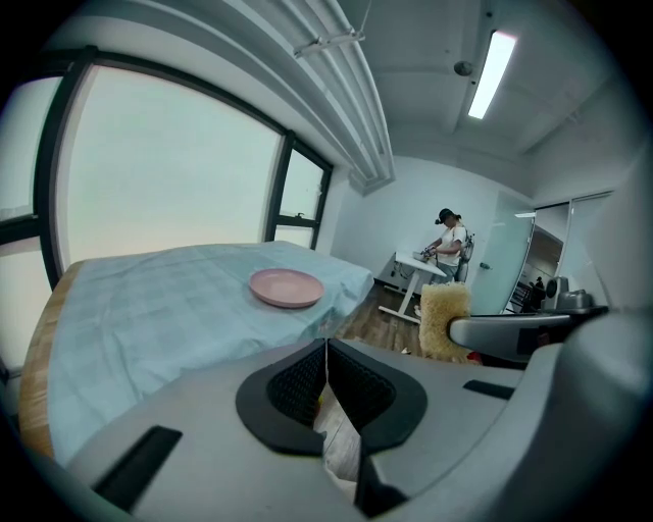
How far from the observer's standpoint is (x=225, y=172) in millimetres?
976

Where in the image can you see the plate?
(286, 288)

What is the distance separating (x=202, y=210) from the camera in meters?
0.932

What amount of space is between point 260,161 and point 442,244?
7.903 ft

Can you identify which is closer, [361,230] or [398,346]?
[398,346]

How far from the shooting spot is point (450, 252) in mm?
1627

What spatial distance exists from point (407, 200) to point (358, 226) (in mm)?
1050

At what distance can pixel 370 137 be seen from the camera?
143.6 centimetres

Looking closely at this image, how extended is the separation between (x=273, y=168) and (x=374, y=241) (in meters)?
2.177

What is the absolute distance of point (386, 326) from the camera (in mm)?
1679

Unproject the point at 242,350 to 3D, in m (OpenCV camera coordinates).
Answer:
(-0.164, 0.175, 0.260)

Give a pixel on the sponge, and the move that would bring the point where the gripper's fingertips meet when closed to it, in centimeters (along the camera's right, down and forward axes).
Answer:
(445, 320), offset (10.6, 0.2, 0.9)

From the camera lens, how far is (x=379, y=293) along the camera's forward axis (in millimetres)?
2564

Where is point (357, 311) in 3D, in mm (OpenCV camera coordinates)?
(415, 630, 1892)

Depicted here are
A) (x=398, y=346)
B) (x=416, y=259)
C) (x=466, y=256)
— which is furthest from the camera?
(x=416, y=259)

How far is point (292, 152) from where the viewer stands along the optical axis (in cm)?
142.0

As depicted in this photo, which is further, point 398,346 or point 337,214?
point 337,214

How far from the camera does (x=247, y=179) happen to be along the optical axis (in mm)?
1165

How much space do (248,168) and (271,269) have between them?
1.089m
